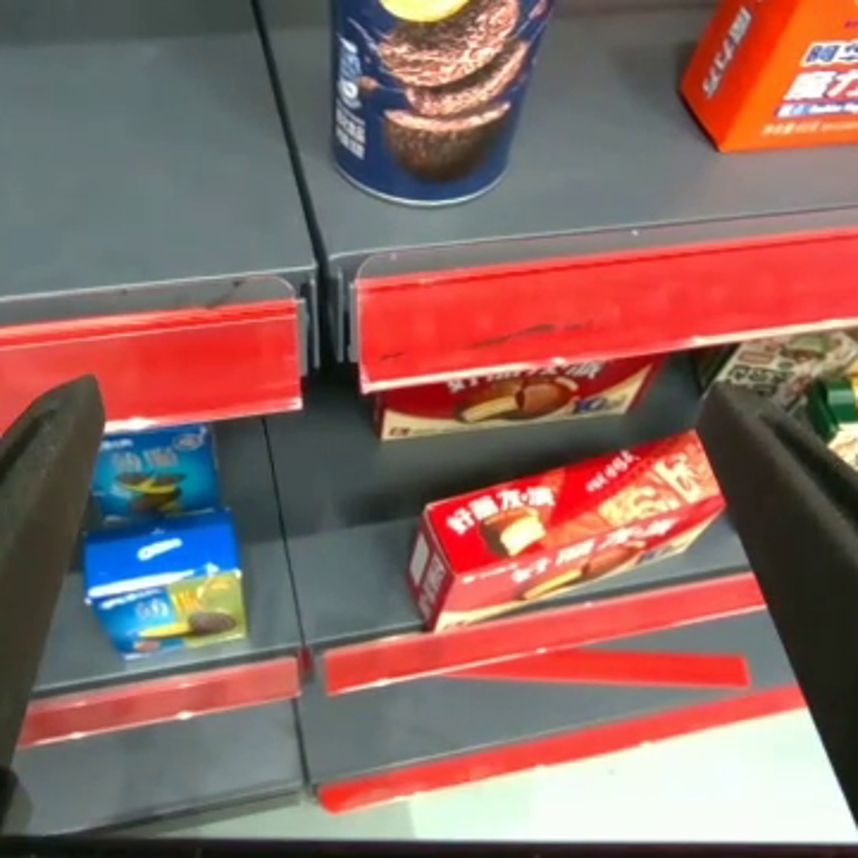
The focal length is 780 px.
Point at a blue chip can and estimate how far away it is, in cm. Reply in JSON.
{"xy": [432, 56], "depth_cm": 25.8}
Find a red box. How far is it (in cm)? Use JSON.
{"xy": [558, 527], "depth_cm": 56.8}
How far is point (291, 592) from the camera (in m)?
0.65
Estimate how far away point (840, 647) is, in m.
0.09
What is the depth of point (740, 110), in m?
0.30
